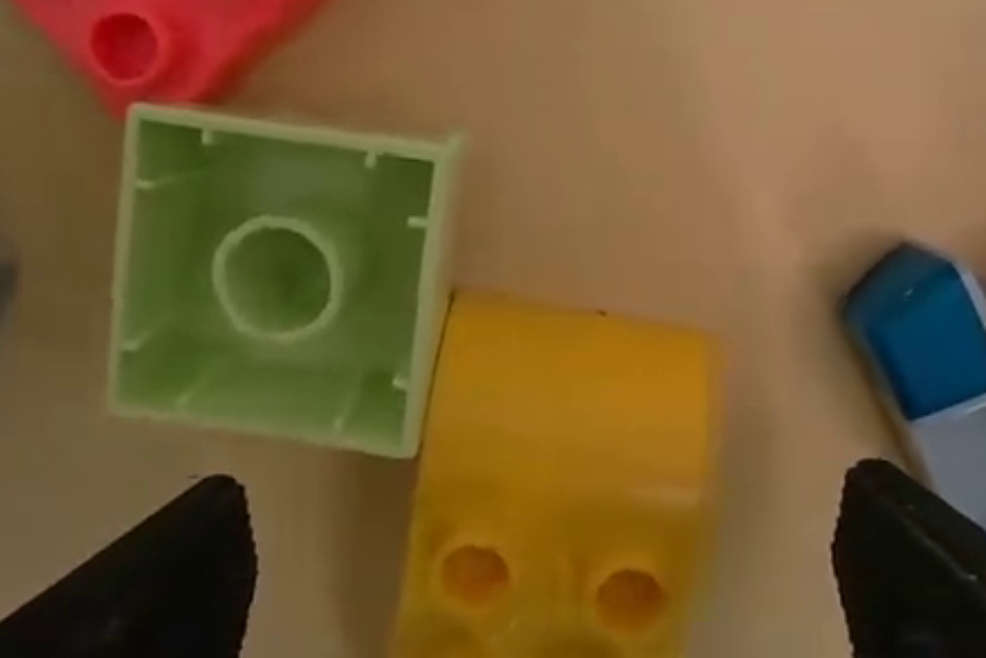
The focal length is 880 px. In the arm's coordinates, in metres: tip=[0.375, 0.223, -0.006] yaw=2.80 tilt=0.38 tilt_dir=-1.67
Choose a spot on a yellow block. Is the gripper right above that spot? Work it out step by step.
Yellow block: at (560, 427)
Going straight down, the gripper lands at: (544, 517)
Gap right in the image ≈ 0.001 m
Gap up in the image ≈ 0.009 m
Image right, in the arm's axes = (cos(yaw), sin(yaw)) = (cos(2.80), sin(2.80)) = (-0.942, 0.335)
Image up, in the arm's axes = (-sin(yaw), cos(yaw)) = (-0.335, -0.942)
Move = gap right × image right + gap up × image up = 0.001 × (-0.942, 0.335) + 0.009 × (-0.335, -0.942) = (-0.004, -0.008) m
New position = tip + move = (0.375, 0.223) + (-0.004, -0.008) = (0.371, 0.215) m
Distance to move = √((-0.004)² + (-0.008)²) = 0.009 m
Lined up (within 0.02 m)? 0.009 < 0.02, so yes
